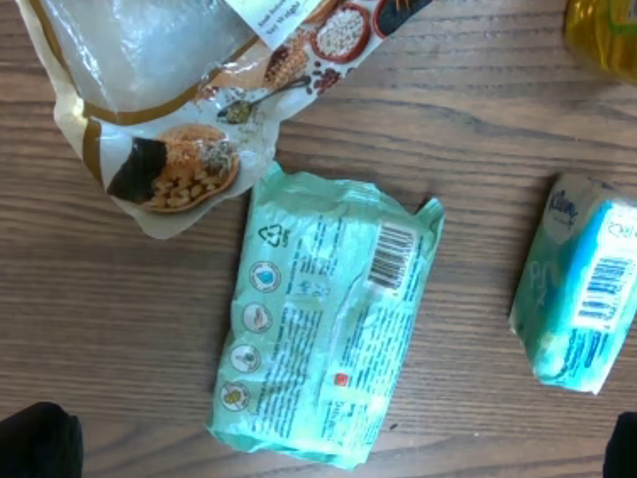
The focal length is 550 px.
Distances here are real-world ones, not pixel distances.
The vector from the spot at [558, 105] to the spot at [14, 166] has a length of 0.22 m.
The distance from the camera to the spot at [488, 29] is 0.21 m.
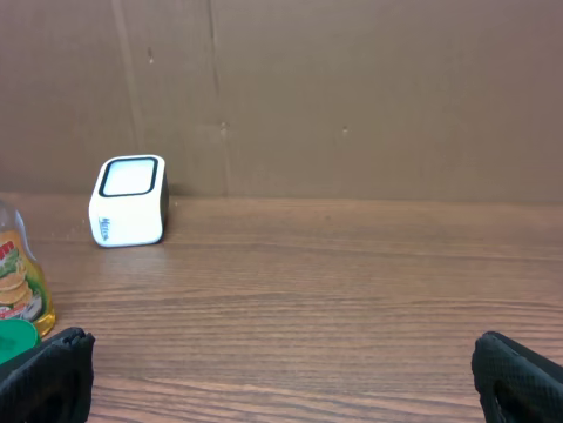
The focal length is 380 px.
The vector from the spot at [114, 22] to the spot at [189, 122] has a length of 0.18 m.
The distance from the camera to the spot at [103, 178] is 0.53 m.
